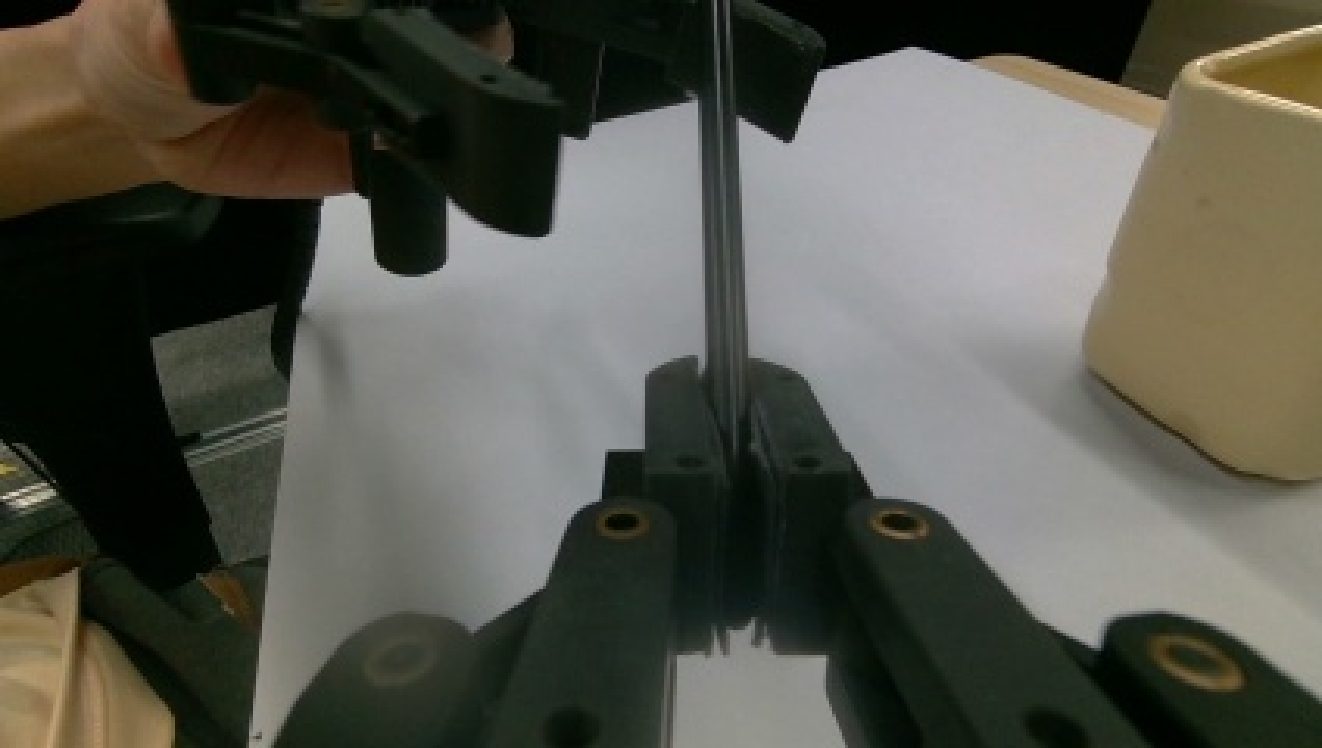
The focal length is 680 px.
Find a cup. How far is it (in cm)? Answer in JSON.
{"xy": [1205, 319], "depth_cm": 19.8}
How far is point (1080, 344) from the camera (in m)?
0.268
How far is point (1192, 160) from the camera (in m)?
0.189
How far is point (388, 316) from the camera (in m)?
0.341
